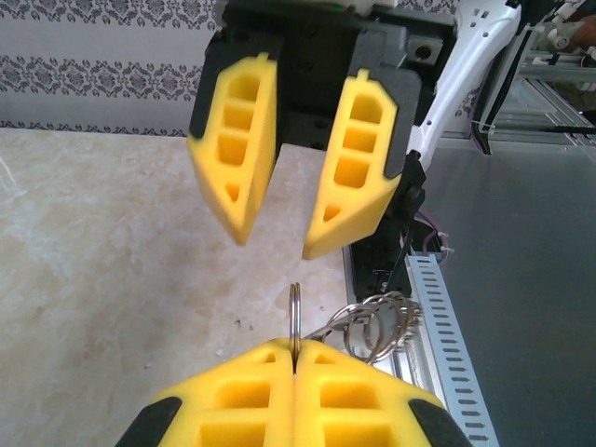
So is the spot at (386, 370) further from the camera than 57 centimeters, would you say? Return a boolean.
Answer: False
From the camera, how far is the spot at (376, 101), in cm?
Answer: About 12.6 centimeters.
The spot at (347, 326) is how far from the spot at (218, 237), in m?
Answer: About 0.215 meters.
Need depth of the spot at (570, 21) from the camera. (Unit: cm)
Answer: About 100.9 centimeters.
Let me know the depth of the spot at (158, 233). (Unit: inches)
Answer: About 20.2 inches.
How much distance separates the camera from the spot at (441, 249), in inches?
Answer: About 20.2 inches.
